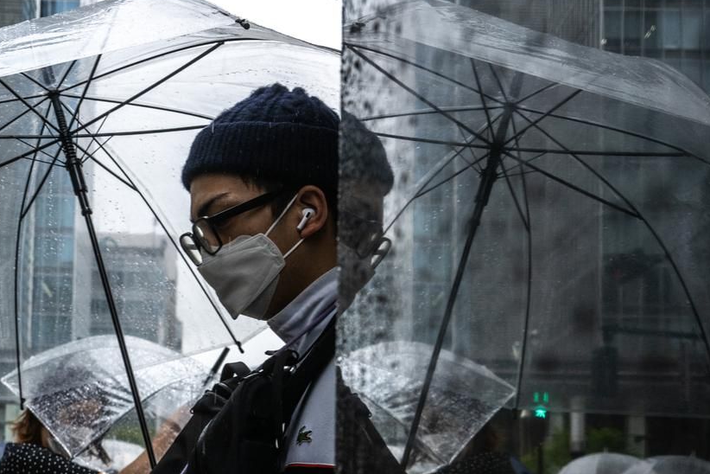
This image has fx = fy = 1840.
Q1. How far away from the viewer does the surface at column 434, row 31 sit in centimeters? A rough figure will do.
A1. Roughly 113 cm from the viewpoint.

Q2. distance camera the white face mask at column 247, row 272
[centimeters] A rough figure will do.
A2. Around 174 cm.

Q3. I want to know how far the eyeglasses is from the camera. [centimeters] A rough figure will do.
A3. It's roughly 179 cm from the lens.

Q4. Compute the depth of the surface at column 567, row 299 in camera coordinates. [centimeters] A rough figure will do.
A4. 110 cm or so.

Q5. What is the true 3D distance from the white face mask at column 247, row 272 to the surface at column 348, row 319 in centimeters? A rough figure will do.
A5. Looks like 61 cm.

